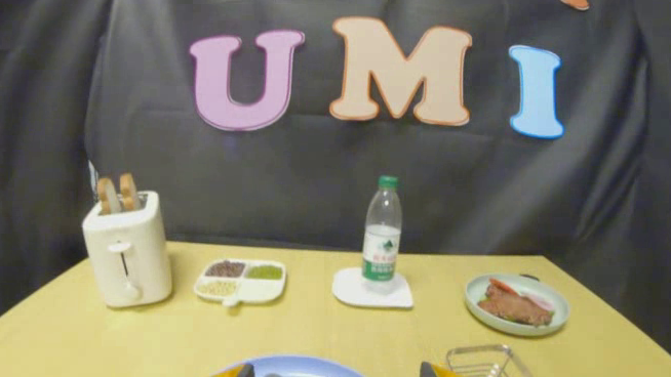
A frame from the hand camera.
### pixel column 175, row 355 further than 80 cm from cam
No

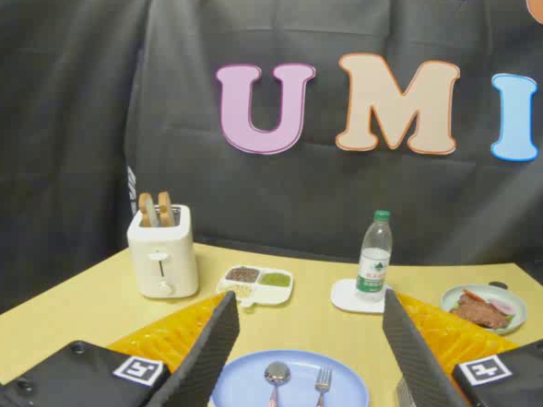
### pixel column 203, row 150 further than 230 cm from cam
No

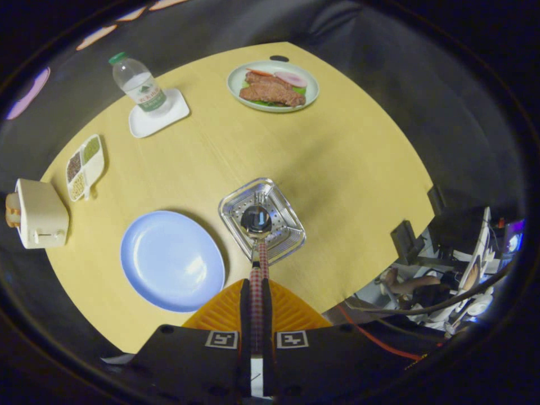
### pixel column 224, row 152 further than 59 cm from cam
No

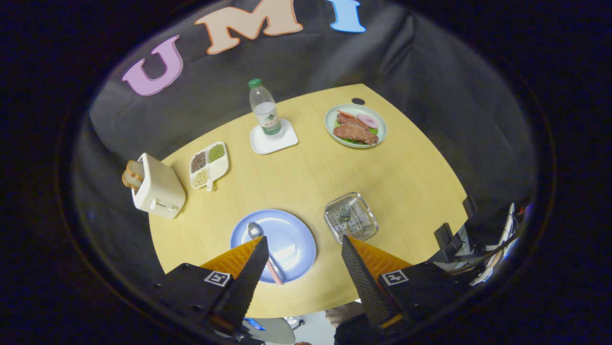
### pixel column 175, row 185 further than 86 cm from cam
No

